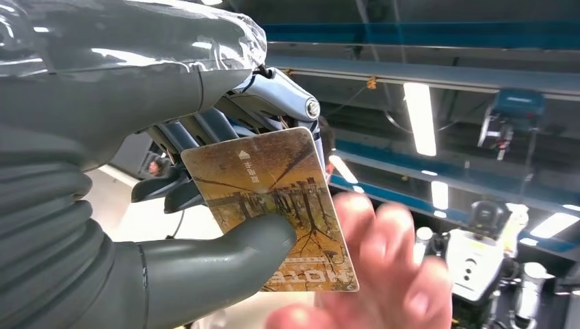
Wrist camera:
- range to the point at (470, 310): 1649 mm
